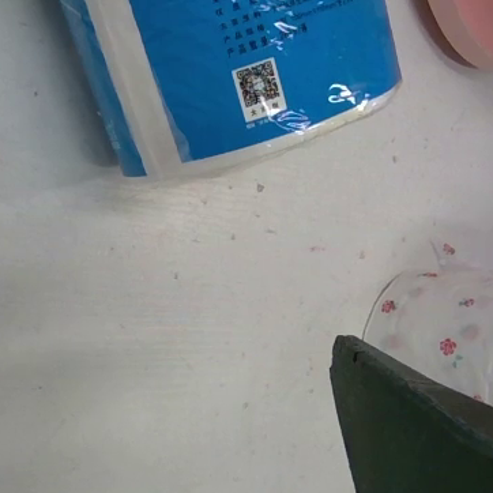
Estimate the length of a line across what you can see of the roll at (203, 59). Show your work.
Actual size ≈ 10.4 cm
Edges: (83, 59), (396, 59)
Apparent size = 396 − 83 = 313 px
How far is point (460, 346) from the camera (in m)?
0.314
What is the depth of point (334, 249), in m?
0.346
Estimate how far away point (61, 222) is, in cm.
24.5
